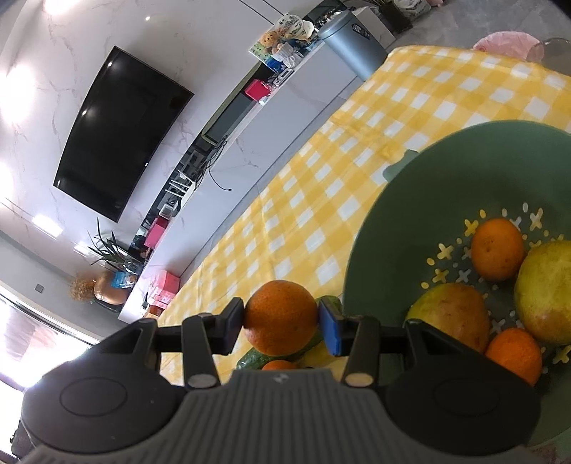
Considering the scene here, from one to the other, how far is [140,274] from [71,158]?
3.804ft

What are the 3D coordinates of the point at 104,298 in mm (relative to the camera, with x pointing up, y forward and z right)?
(-563, 2130, -1714)

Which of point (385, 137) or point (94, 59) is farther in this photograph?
point (94, 59)

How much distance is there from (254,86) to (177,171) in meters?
0.839

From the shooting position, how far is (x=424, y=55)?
33.8 centimetres

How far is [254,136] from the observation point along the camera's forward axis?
1.587m

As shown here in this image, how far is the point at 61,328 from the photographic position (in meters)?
2.007

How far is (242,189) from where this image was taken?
1783 mm

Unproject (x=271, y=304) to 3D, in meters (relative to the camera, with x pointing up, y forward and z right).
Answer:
(-0.032, 0.130, -0.005)

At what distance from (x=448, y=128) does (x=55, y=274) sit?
128.73 inches

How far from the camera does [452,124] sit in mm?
248

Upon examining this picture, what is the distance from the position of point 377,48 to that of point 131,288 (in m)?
2.735

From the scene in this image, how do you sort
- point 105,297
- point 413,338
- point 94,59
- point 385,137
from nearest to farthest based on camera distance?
point 413,338
point 385,137
point 94,59
point 105,297

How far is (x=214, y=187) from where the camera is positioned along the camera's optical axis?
1737 mm

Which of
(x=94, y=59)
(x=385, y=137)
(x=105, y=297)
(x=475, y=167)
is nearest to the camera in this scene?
(x=475, y=167)

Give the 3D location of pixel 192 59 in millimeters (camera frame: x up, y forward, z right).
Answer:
(1188, 1405, -587)

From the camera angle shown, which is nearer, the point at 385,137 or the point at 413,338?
the point at 413,338

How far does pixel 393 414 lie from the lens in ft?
0.142

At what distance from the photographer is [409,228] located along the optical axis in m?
0.192

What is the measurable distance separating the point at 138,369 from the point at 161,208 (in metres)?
2.197

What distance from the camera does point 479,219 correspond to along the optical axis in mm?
182

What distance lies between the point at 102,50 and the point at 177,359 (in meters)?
1.964

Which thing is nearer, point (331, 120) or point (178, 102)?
point (331, 120)
